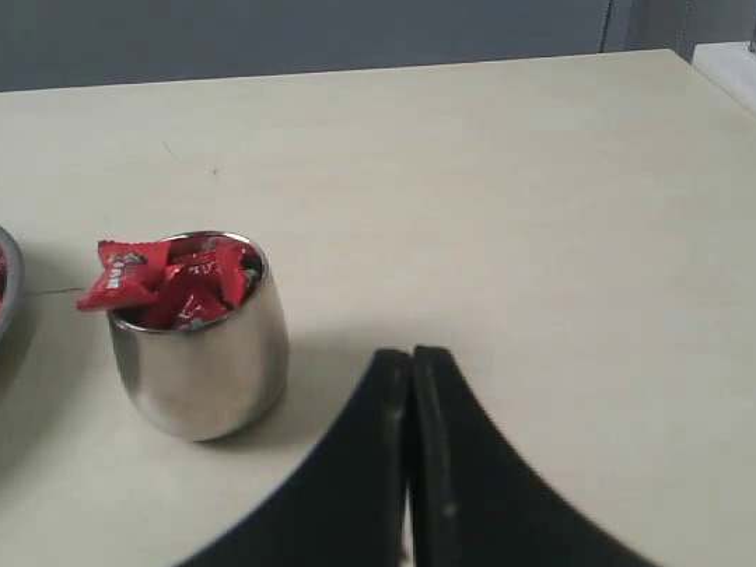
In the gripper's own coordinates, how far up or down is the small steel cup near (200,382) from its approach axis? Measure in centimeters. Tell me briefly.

It's 9.2 centimeters down.

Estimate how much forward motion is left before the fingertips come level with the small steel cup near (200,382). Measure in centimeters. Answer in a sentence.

The axial distance from the jaws to the small steel cup near (200,382) is 14.1 centimeters.

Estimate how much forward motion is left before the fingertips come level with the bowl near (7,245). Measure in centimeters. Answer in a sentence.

The axial distance from the jaws to the bowl near (7,245) is 25.0 centimeters.

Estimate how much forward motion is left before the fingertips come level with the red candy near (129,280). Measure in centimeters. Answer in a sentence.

The axial distance from the jaws to the red candy near (129,280) is 14.7 centimeters.

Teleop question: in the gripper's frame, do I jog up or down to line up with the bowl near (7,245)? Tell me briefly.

Move down.

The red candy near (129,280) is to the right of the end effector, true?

Nope.

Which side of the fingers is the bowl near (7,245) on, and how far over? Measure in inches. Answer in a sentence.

Laterally, the bowl near (7,245) lies away from the gripper tips by 8.6 inches left.

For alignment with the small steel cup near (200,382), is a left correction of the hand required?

Yep.

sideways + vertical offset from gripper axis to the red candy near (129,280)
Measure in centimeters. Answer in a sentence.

It's 11.1 centimeters left and 4.9 centimeters down in the gripper's frame.

